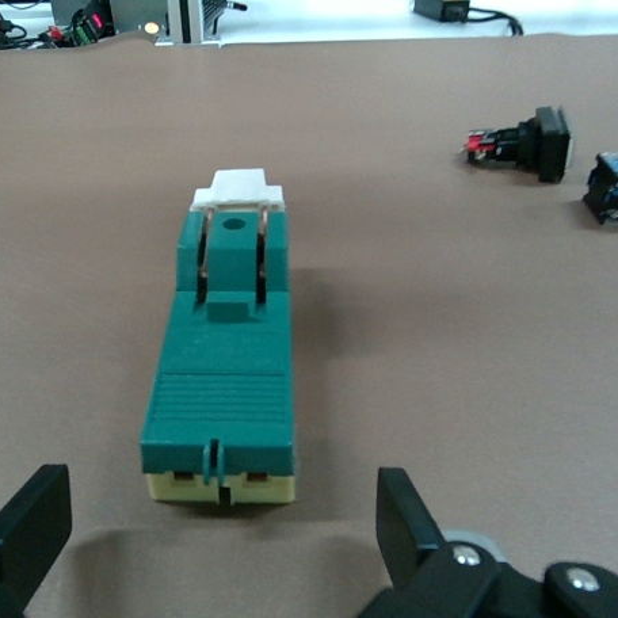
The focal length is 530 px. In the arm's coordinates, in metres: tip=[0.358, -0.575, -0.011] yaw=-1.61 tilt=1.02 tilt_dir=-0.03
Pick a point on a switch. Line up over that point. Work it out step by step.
Switch: at (222, 362)
Spot straight below the gripper: (223, 497)
Offset right in the image ~ 0.000 m
Offset up in the image ~ 0.028 m
Image right, in the arm's axes = (cos(yaw), sin(yaw)) = (cos(-1.61), sin(-1.61)) = (-0.039, -0.999)
Image up, in the arm's axes = (-sin(yaw), cos(yaw)) = (0.999, -0.039)
Move = offset right * image right + offset up * image up = 0.000 * (-0.039, -0.999) + 0.028 * (0.999, -0.039) = (0.028, -0.001) m
Goal = tip + move = (0.358, -0.575) + (0.028, -0.001) = (0.386, -0.576) m
Distance to move = sqrt(0.028**2 + (-0.001)**2) = 0.028 m
Already lined up (within 0.02 m)? 0.028 >= 0.02, so no
